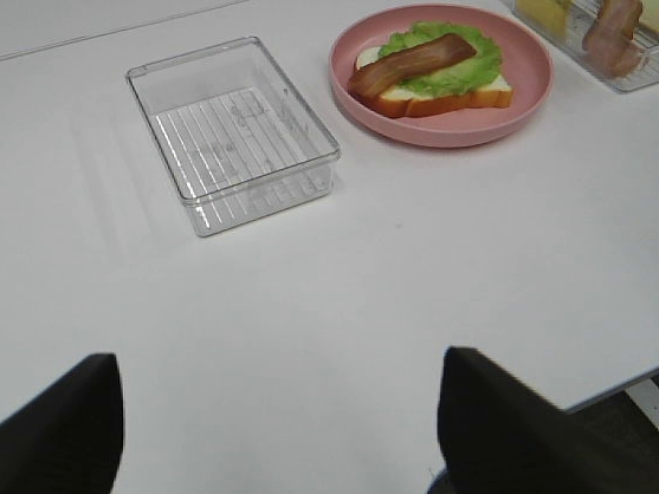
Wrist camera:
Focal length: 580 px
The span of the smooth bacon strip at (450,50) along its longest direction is 125mm.
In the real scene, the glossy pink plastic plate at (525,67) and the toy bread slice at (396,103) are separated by 140mm, point to point.
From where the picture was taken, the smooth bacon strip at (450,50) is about 563mm away.
